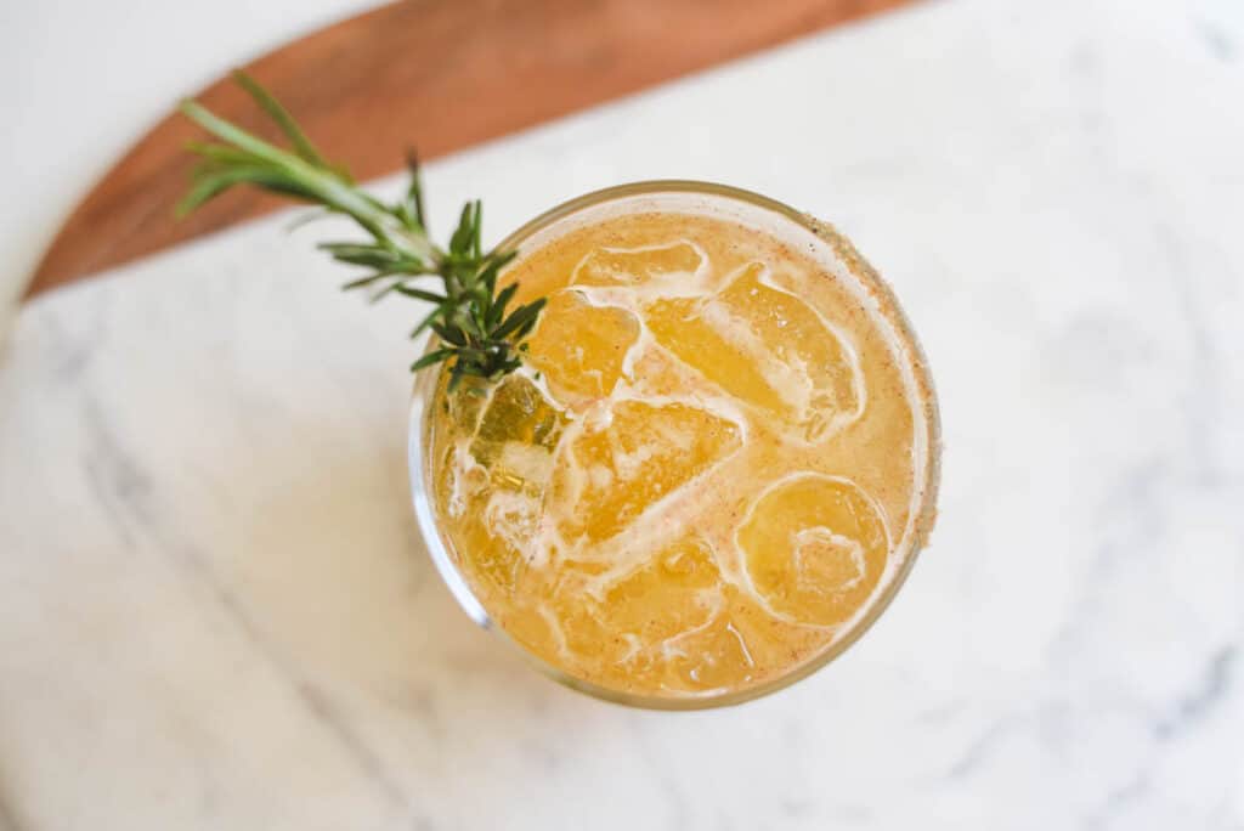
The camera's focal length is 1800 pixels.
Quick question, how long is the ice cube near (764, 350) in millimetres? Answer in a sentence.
The length of the ice cube near (764, 350) is about 38 mm.
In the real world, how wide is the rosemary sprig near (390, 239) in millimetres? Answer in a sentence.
To grasp the rosemary sprig near (390, 239), the gripper must open about 21 mm.
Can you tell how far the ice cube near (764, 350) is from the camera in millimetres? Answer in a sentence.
The distance from the camera to the ice cube near (764, 350) comes out to 300 mm.
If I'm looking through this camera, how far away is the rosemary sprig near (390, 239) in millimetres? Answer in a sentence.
The range from the camera to the rosemary sprig near (390, 239) is 262 mm.
